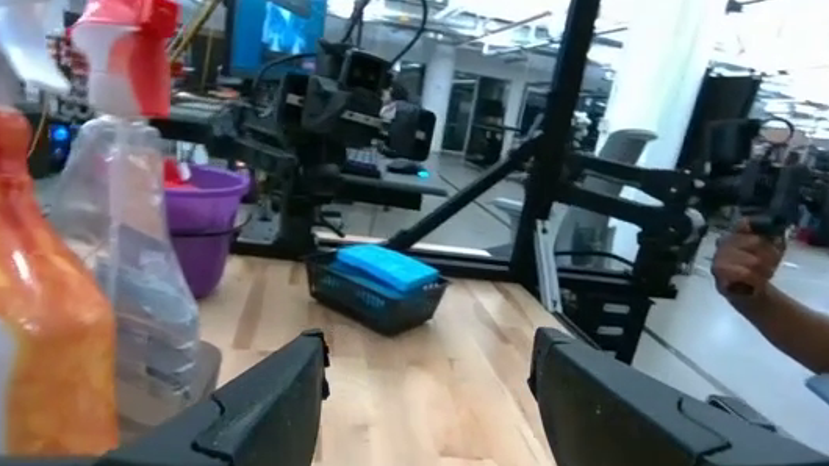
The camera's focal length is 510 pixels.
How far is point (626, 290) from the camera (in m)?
0.85
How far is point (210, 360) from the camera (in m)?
0.31
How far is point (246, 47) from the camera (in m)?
1.06
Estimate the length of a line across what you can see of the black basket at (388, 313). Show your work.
True size ≈ 15.3 cm
Edges: (308, 281), (433, 311)
Apparent size = √((433 − 308)² + (311 − 281)²) = 129 px
